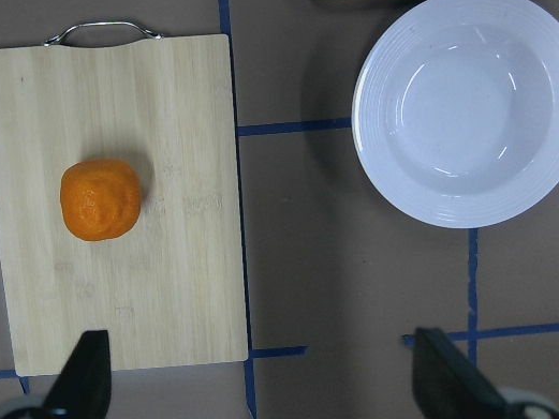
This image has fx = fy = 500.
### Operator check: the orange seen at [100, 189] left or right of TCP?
left

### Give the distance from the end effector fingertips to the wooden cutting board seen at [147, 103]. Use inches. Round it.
about 14 in

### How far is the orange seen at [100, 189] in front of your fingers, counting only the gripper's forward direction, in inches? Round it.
about 10 in

